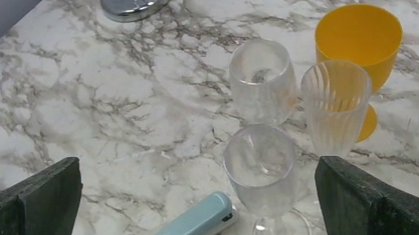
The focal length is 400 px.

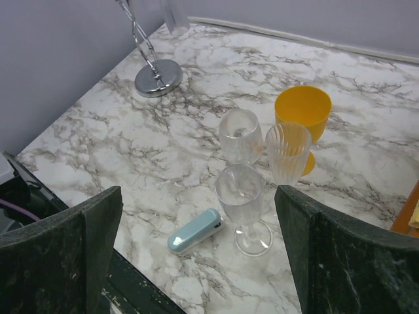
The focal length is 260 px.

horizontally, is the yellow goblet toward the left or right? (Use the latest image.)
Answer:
Right
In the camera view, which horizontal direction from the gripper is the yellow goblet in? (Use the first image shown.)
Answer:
Right
